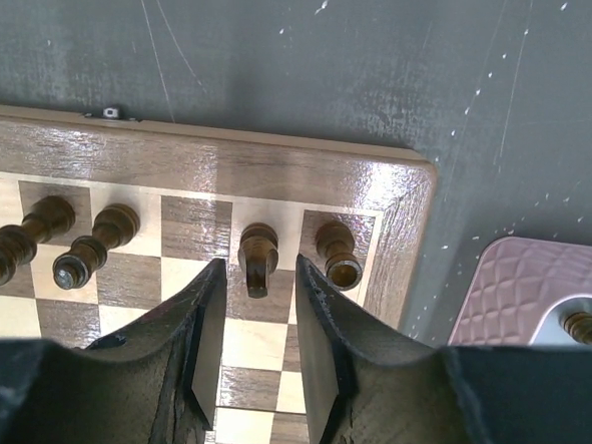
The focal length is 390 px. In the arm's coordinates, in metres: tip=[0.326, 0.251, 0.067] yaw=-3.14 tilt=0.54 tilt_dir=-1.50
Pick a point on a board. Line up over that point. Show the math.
Board: pixel (196, 182)
Going straight down, the gripper lands at: (261, 265)
Error right in the picture ≈ -0.029 m
Error up in the picture ≈ 0.025 m
Picture right, in the arm's axes = (cos(yaw), sin(yaw)) = (cos(-3.14), sin(-3.14)) = (-1.000, -0.002)
Picture up, in the arm's axes = (-sin(yaw), cos(yaw)) = (0.002, -1.000)
Move = error right × picture right + error up × picture up = -0.029 × (-1.000, -0.002) + 0.025 × (0.002, -1.000) = (0.029, -0.025) m
Goal = tip + move = (0.326, 0.251) + (0.029, -0.025) = (0.355, 0.226) m
Length of the move = √(0.029² + (-0.025)²) = 0.038 m
Already lined up (within 0.02 m)? 0.038 ≥ 0.02, so no
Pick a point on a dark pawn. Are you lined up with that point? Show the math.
Dark pawn: pixel (116, 224)
Going straight down, the gripper lands at: (261, 265)
Error right in the picture ≈ -0.059 m
Error up in the picture ≈ 0.011 m
Picture right, in the arm's axes = (cos(yaw), sin(yaw)) = (cos(-3.14), sin(-3.14)) = (-1.000, -0.002)
Picture up, in the arm's axes = (-sin(yaw), cos(yaw)) = (0.002, -1.000)
Move = error right × picture right + error up × picture up = -0.059 × (-1.000, -0.002) + 0.011 × (0.002, -1.000) = (0.059, -0.011) m
Goal = tip + move = (0.326, 0.251) + (0.059, -0.011) = (0.385, 0.240) m
Length of the move = √(0.059² + (-0.011)²) = 0.060 m
Lined up (within 0.02 m)? 0.060 ≥ 0.02, so no
